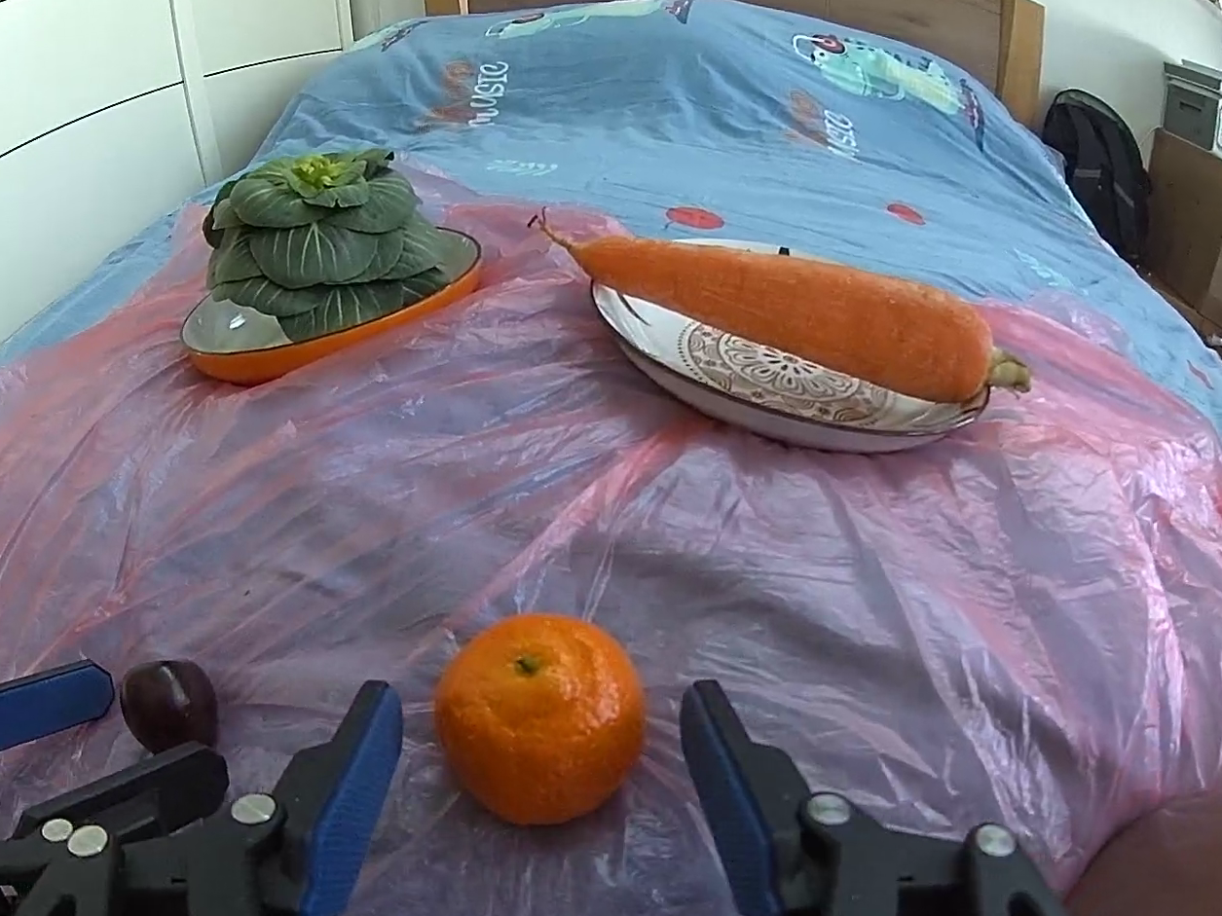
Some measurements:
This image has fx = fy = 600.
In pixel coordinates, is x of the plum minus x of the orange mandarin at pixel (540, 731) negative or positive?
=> negative
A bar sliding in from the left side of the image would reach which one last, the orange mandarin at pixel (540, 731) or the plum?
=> the orange mandarin
